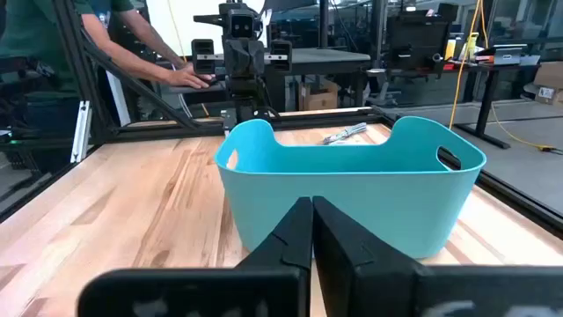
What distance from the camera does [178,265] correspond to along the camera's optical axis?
32.1cm

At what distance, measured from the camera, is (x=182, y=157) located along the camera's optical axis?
60.2 centimetres

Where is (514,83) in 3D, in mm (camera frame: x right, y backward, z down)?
(3372, -4180, -1110)

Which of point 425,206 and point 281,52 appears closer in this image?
point 425,206

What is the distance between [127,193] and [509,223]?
1.857 ft

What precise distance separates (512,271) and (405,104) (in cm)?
399.2

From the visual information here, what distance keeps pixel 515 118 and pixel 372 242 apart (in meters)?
4.457

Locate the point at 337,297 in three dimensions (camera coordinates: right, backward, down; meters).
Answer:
(0.013, -0.071, 0.035)

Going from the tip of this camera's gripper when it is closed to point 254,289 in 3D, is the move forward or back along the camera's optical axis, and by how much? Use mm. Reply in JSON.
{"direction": "back", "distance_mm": 75}

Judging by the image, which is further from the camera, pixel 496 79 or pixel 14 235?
pixel 496 79

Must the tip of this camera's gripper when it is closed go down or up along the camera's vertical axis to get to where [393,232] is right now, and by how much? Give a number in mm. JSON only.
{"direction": "down", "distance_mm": 57}

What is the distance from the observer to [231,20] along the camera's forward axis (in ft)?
1.777

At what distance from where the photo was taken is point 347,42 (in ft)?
11.208

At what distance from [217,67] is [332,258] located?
0.546 metres

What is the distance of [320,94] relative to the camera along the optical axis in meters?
3.256

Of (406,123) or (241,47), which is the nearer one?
(406,123)

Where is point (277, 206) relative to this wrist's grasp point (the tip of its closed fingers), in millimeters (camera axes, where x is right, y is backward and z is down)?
(-20, -167, 29)

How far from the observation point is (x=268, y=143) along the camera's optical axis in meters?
0.427

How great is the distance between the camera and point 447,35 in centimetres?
215.6

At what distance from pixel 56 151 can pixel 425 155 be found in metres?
0.805

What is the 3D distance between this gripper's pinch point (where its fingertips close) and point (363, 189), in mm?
162

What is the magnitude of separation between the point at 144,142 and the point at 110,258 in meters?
0.418

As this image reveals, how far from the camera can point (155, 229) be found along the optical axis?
382 millimetres

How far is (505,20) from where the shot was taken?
12.280 ft

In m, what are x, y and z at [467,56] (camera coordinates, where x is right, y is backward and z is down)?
(1.555, -2.428, -0.871)

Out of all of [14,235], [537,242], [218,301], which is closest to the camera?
[218,301]

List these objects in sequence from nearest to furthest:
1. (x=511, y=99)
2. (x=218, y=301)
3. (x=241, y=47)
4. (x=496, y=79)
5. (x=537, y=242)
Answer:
(x=218, y=301) → (x=537, y=242) → (x=241, y=47) → (x=496, y=79) → (x=511, y=99)
